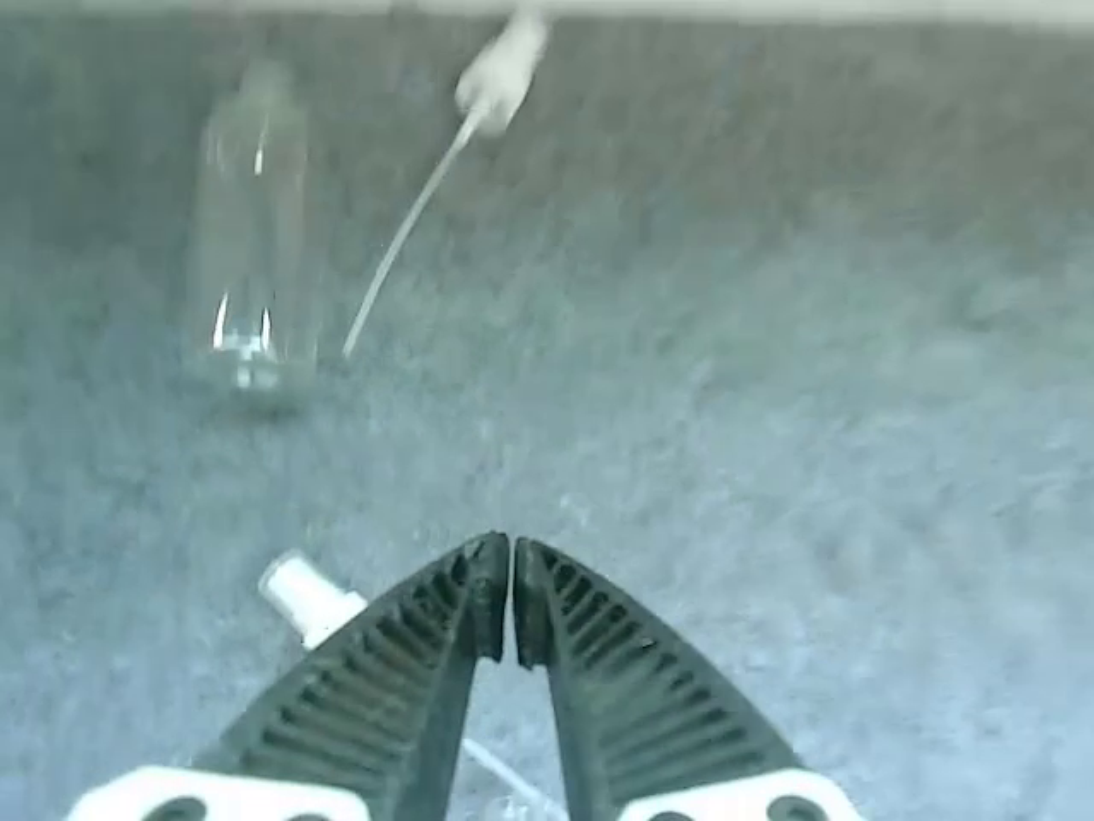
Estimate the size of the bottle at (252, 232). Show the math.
True size: about 13.4 cm
Opposite edges: (252, 65), (252, 401)
Size in pixels = 401 - 65 = 336 px
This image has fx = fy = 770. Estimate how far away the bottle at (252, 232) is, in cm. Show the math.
Distance from the camera = focal length * true size / size in pixels = 770 * 13.4 / 336 = 30.7 cm
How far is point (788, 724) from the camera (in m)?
0.257
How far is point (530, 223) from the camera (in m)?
0.293
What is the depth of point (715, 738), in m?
0.085
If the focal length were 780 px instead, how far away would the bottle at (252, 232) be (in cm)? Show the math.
Distance from the camera = focal length * true size / size in pixels = 780 * 13.4 / 336 = 31.1 cm
